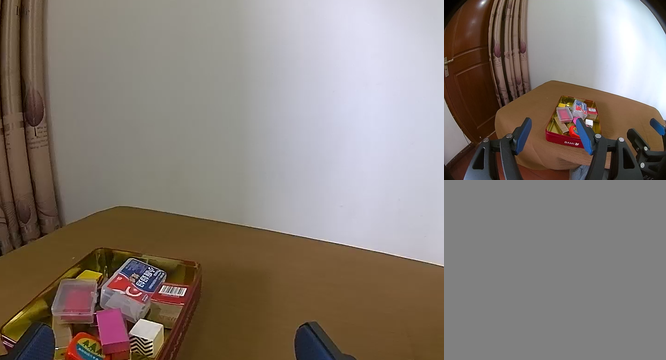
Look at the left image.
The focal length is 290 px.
In this image, the depth of the surface at x=135, y=185 is roughly 87 centimeters.
The surface at x=356, y=176 sits 61 centimeters from the camera.
Of the surface at x=142, y=244 and the surface at x=77, y=158, the more distant from the viewpoint is the surface at x=77, y=158.
In terms of distance to the camera, between the surface at x=236, y=269 and the surface at x=193, y=173 the larger belongs to the surface at x=193, y=173.
